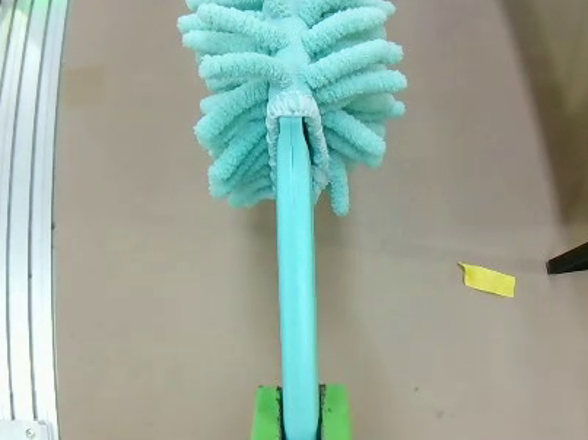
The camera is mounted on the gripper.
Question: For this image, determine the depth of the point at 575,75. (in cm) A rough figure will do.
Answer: 43 cm

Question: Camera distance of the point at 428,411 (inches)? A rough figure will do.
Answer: 14 in

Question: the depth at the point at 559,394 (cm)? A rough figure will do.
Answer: 36 cm

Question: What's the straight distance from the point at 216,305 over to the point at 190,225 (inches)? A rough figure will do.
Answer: 3 in

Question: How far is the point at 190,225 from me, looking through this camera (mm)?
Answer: 405 mm

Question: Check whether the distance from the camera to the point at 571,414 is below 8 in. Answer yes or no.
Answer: No

